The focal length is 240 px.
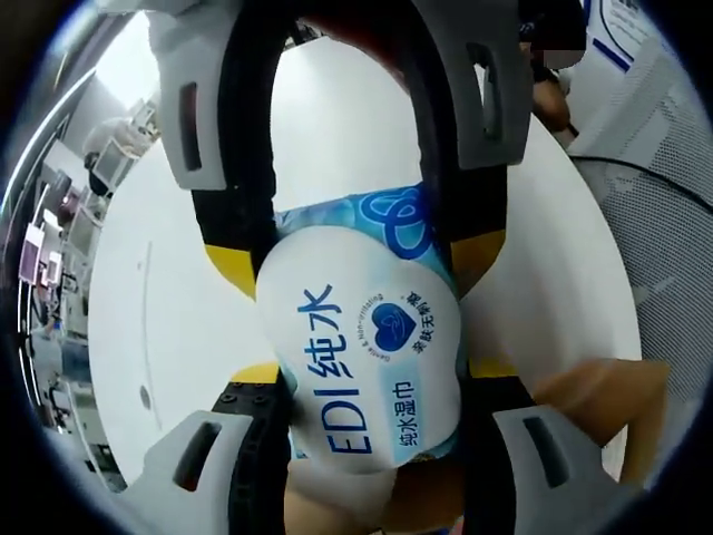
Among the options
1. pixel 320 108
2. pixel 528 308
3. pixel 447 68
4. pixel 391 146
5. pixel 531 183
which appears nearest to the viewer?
pixel 447 68

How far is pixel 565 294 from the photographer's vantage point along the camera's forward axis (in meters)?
0.13

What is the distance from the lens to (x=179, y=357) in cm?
18.2

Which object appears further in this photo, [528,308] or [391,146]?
[391,146]

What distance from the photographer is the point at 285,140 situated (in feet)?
0.77

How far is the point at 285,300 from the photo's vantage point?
7.9cm

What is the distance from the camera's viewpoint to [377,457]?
0.07 m

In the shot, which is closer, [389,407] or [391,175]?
[389,407]

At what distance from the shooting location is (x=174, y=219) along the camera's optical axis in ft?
0.83

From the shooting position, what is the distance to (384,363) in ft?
0.23

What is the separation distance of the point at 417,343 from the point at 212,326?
0.659ft

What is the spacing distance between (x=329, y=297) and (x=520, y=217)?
0.522 ft

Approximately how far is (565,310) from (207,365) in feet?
1.01

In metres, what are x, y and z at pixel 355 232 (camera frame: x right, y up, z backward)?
(-0.004, 0.009, -0.079)

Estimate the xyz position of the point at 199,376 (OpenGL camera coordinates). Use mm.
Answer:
(-166, -116, -170)

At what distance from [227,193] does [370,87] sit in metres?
0.27

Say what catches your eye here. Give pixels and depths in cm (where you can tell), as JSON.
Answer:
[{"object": "grey mesh panel", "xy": [670, 145]}, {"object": "brown shoe box", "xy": [607, 401]}, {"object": "round white table", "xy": [179, 336], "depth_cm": 19.0}]

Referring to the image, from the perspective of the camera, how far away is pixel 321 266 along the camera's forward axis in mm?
78
